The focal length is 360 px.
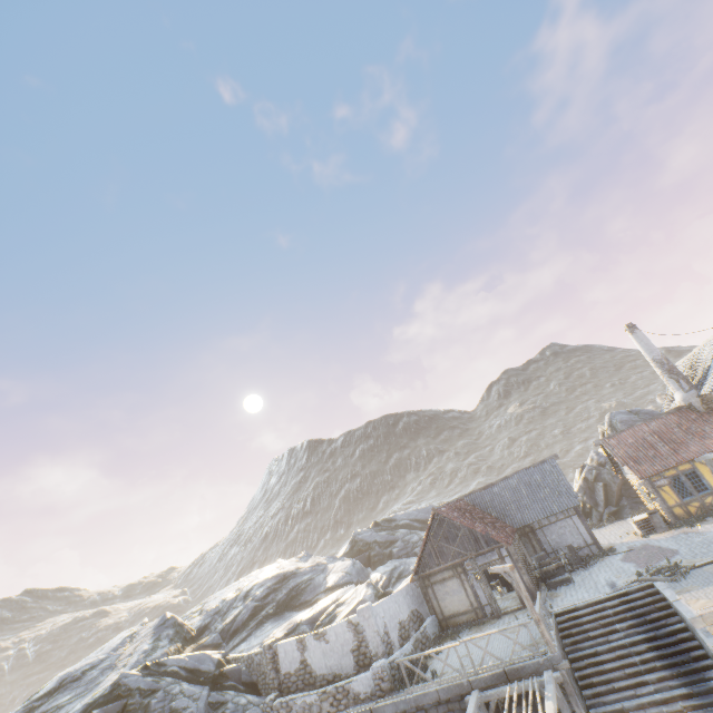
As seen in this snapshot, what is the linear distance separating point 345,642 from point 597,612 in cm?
1148

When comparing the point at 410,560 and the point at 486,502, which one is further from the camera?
the point at 410,560

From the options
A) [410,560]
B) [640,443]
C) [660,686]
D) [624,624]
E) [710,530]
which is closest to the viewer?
[660,686]

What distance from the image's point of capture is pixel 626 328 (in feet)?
86.8

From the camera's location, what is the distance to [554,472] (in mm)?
24656

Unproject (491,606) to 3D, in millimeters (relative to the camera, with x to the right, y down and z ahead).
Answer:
(7262, 13417, 19125)

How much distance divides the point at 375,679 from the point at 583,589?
10.9 m

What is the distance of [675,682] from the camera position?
12320 mm

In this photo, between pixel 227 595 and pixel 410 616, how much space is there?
19.6m

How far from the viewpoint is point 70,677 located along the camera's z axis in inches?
869

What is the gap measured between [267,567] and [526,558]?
24.5 metres

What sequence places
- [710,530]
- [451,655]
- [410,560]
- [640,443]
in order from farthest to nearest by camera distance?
1. [410,560]
2. [640,443]
3. [710,530]
4. [451,655]

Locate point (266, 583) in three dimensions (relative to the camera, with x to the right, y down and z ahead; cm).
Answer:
(-775, 1959, 3081)

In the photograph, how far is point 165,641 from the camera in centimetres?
2338

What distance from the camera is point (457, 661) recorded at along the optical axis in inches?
621

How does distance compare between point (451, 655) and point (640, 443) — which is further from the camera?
point (640, 443)

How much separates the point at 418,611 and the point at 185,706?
1210 centimetres

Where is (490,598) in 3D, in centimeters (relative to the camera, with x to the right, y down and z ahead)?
(715, 1290, 1898)

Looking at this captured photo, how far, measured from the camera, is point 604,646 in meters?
14.3

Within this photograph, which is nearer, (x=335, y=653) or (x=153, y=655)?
(x=335, y=653)

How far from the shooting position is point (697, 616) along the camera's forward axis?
455 inches

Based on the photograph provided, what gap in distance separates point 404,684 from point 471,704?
3808mm

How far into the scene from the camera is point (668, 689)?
40.5 feet
